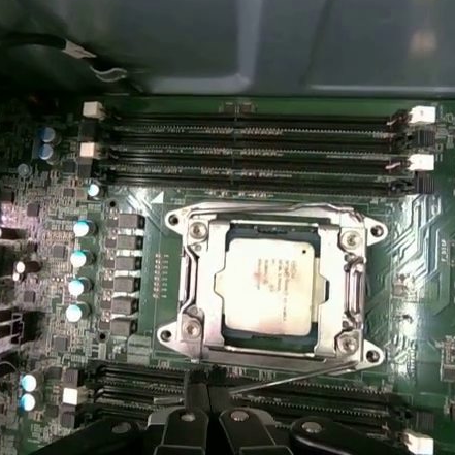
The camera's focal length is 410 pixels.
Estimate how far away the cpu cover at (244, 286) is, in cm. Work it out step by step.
True size ≈ 8.3 cm
Endpoints: (179, 284), (365, 290)
Size in the image = √((365 - 179)² + (290 - 284)²) = 186 px
Depth = focal length × true size / size in the image = 410 × 8.3 / 186 = 18.3 cm
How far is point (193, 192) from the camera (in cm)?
20.1
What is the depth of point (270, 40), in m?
0.151
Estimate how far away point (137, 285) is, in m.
0.200
